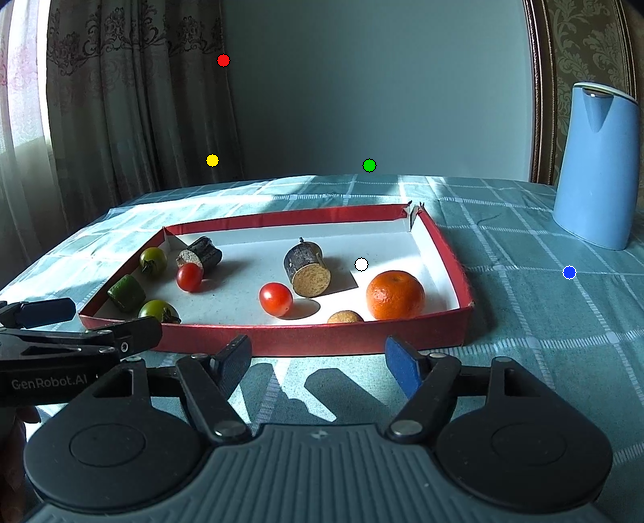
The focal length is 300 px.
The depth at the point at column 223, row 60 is 1085 millimetres.
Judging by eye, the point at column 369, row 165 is 1108 millimetres from the camera.
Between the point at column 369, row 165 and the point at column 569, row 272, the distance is 959 millimetres.
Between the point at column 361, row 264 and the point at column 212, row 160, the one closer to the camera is the point at column 361, row 264.
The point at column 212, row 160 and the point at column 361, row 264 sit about 1152 millimetres from each other.
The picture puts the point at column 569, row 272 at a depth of 242 millimetres.
